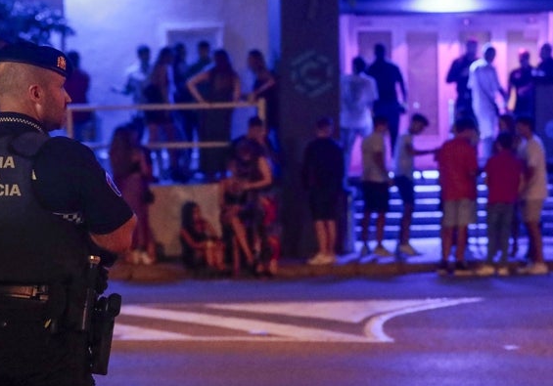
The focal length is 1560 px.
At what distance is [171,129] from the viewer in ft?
74.4

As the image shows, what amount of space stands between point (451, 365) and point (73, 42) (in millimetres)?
16000

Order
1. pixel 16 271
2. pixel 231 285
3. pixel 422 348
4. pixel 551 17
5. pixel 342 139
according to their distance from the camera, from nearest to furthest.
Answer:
1. pixel 16 271
2. pixel 422 348
3. pixel 231 285
4. pixel 342 139
5. pixel 551 17

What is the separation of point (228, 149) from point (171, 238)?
4.81 ft

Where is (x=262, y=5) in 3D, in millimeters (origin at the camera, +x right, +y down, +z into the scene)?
(-227, -3157, 26426)

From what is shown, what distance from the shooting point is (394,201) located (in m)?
25.0

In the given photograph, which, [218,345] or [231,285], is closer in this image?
[218,345]

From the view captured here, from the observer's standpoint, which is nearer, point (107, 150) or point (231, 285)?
point (231, 285)

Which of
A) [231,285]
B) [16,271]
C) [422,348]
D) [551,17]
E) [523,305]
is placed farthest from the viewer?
[551,17]

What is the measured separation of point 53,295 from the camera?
503cm

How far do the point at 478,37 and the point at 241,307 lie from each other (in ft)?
46.7

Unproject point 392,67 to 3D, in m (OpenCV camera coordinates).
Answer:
(1.83, -1.97, 24.55)

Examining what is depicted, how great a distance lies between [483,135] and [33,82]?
21660mm

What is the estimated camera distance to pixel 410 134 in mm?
20979

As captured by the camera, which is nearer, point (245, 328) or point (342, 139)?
point (245, 328)

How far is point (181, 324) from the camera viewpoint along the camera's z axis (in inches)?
577

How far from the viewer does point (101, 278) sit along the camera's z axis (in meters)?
5.14

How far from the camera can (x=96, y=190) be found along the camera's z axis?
504 cm

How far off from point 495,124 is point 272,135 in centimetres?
498

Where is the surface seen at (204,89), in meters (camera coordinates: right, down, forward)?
(-1.03, -1.48, 22.51)

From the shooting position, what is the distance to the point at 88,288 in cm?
508

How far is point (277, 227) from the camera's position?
20.4 metres

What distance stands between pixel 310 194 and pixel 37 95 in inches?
614
